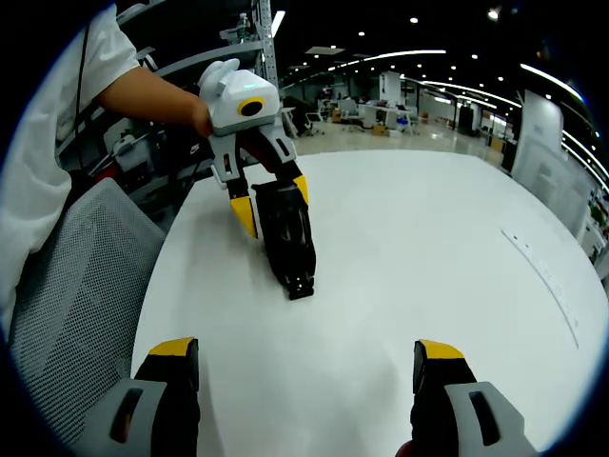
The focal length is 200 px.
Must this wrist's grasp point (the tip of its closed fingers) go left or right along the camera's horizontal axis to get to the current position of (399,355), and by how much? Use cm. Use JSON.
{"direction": "right", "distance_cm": 7.2}

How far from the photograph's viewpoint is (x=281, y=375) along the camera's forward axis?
0.435ft

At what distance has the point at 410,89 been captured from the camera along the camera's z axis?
3893 millimetres

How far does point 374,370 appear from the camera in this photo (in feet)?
0.422

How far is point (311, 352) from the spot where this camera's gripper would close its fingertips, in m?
0.038

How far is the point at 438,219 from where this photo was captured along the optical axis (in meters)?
0.280

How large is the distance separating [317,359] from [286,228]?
117 mm

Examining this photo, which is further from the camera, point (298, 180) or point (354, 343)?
point (298, 180)

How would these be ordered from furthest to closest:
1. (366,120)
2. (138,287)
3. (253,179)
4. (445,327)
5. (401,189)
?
(366,120) > (253,179) > (401,189) > (138,287) > (445,327)

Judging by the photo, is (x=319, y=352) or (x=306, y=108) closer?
(x=319, y=352)

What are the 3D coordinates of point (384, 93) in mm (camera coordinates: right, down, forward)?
(2205, -4200, 4325)

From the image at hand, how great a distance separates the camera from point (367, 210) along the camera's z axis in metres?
0.310

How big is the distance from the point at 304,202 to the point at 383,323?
139 millimetres

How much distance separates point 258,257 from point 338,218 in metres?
0.132

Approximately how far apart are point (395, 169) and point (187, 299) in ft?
1.650

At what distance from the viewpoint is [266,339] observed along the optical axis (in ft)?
0.525

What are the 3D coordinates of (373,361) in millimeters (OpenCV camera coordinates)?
(53, 97, 135)

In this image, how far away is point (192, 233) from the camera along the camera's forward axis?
30.2cm

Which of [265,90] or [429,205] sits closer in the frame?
[265,90]

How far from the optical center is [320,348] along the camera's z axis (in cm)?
15.0

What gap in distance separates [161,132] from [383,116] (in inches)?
170.82

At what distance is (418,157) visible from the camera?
0.543 m

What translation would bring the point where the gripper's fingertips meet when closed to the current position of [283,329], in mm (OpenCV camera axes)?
(-26, 18, 42)

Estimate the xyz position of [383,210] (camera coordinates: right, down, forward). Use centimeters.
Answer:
(12.3, -4.8, 30.7)

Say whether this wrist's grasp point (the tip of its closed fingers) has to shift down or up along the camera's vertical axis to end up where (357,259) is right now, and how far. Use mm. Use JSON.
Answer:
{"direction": "up", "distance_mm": 40}

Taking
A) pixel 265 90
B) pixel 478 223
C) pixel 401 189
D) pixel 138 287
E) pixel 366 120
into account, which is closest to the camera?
pixel 265 90

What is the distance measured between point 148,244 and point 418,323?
1.301 ft
